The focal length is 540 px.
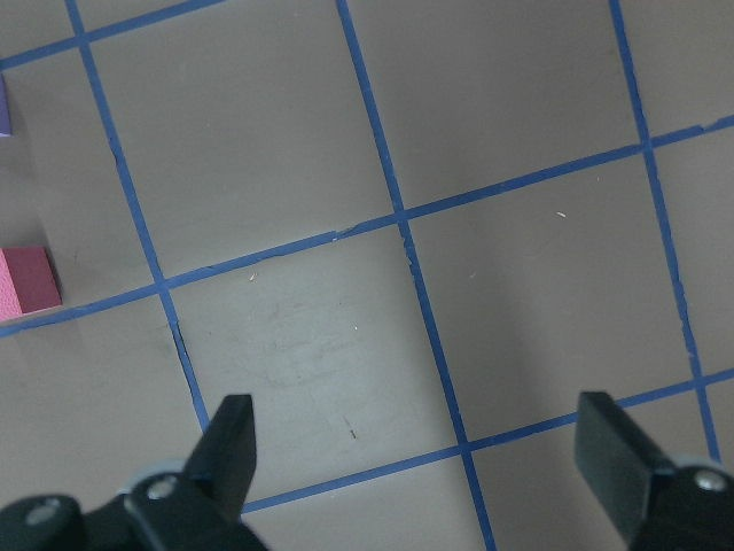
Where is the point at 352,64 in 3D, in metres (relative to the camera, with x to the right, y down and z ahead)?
(-0.022, -0.193, 0.496)

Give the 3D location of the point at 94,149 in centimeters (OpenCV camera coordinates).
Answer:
(-26.5, -11.6, 50.3)

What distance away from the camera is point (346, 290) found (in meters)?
0.52

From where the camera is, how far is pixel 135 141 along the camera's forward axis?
50.3cm

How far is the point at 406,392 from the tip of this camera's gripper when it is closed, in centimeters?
37.5

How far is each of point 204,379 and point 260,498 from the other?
133 millimetres

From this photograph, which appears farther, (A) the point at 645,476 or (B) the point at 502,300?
(B) the point at 502,300

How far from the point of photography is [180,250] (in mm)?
513

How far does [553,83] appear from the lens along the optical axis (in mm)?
497

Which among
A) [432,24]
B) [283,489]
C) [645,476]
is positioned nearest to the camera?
[645,476]

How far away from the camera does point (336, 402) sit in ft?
1.73

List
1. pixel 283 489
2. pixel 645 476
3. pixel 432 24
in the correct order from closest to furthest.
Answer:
pixel 645 476 < pixel 432 24 < pixel 283 489

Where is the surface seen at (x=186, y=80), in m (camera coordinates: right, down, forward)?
(-0.177, -0.179, 0.497)

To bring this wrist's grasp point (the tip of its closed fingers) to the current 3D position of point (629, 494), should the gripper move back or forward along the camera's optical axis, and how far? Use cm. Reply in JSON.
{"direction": "back", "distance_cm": 4.6}

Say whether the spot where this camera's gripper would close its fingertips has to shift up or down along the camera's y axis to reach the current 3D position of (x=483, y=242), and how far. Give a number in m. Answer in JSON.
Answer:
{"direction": "up", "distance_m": 0.068}

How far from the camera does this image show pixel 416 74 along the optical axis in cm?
49.7

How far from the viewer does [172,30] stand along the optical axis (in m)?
0.49

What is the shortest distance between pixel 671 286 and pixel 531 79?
239mm

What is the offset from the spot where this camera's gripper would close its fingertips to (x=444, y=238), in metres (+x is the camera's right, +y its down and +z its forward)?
(0.053, -0.072, 0.352)

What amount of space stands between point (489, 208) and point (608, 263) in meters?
0.13

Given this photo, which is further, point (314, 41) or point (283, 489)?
point (283, 489)

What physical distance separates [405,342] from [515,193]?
0.580 feet

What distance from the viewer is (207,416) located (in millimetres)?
529

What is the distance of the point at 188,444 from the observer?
0.53 m

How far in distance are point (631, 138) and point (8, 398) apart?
65.3cm

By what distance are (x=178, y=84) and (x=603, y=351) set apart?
0.48 m
